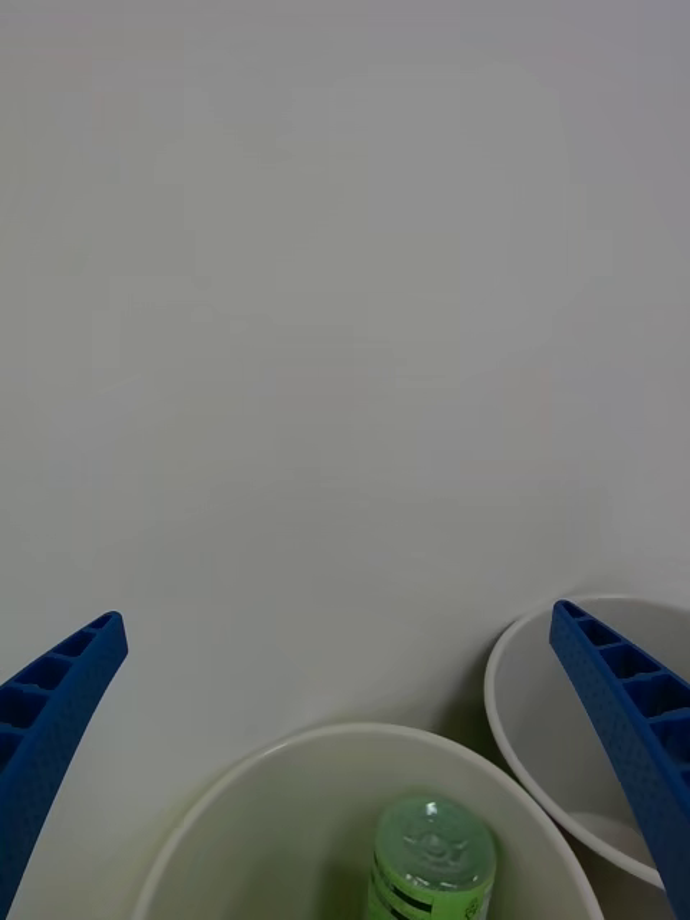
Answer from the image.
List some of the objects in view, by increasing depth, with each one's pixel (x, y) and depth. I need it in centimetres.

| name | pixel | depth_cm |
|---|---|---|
| green plastic bottle | [434, 860] | 29.0 |
| white bin | [286, 833] | 34.6 |
| white bin | [544, 732] | 40.4 |

